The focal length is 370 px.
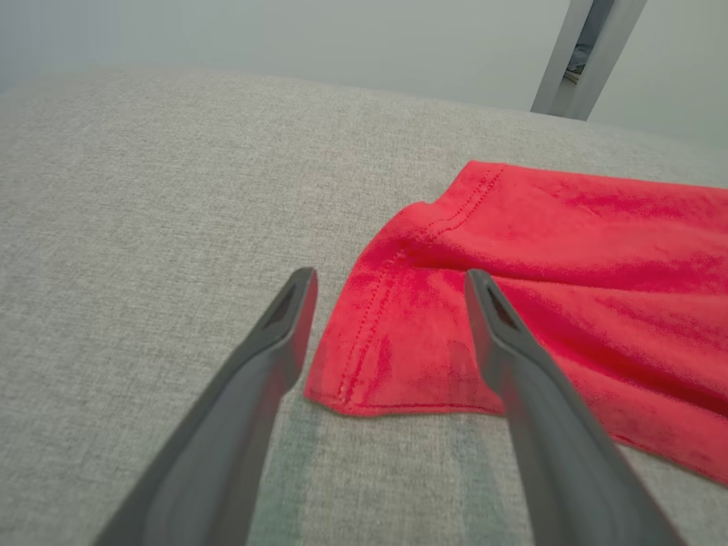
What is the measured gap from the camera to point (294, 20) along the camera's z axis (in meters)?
0.52

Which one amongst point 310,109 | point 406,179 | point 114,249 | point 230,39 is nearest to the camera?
point 114,249

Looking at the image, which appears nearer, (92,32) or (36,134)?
(36,134)

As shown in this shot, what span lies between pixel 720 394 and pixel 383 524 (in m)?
0.12

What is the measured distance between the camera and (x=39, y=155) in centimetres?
21.0

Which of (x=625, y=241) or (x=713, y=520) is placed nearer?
(x=713, y=520)

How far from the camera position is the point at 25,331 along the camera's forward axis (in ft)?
0.44

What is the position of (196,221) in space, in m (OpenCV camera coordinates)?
(-0.079, -0.024, 0.175)

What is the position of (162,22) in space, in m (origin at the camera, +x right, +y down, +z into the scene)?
(-0.303, -0.377, 0.540)

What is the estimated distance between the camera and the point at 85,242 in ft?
0.54

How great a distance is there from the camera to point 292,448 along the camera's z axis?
0.12 meters

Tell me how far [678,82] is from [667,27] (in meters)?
0.09

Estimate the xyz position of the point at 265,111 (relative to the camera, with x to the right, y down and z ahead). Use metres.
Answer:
(-0.069, -0.113, 0.255)

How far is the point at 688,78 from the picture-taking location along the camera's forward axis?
0.51 m

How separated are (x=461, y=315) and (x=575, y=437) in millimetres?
80

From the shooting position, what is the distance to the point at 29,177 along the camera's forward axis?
0.20m

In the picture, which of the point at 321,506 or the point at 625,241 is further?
the point at 625,241

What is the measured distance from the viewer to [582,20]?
1.565ft

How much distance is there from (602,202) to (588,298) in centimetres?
8.0

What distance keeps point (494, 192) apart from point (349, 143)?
97 mm

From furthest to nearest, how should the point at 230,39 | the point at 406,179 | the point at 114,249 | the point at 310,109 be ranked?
the point at 230,39 → the point at 310,109 → the point at 406,179 → the point at 114,249

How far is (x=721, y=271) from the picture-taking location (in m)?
0.16

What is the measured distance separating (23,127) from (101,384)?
213 millimetres
